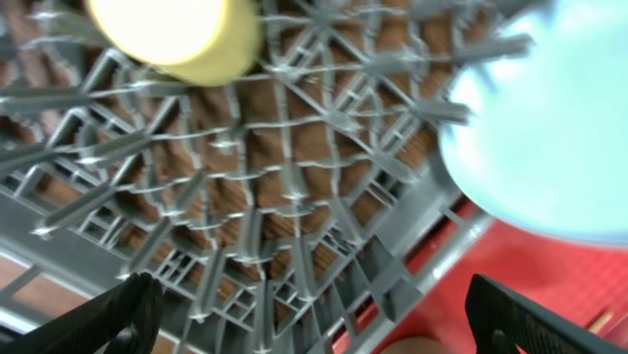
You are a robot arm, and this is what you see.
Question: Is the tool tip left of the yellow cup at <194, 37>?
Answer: no

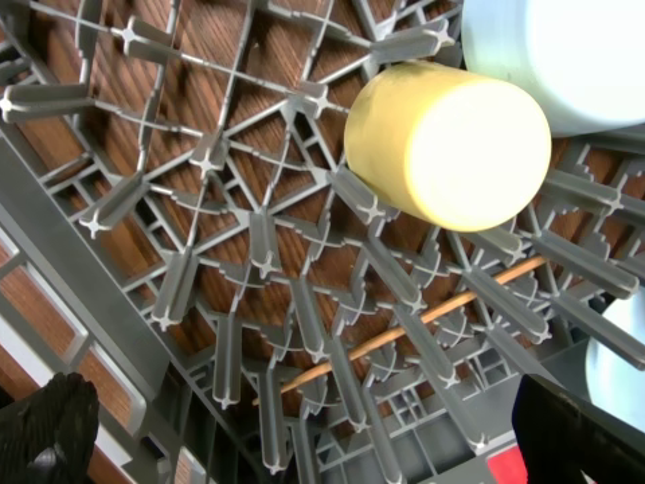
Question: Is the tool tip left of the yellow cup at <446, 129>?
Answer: yes

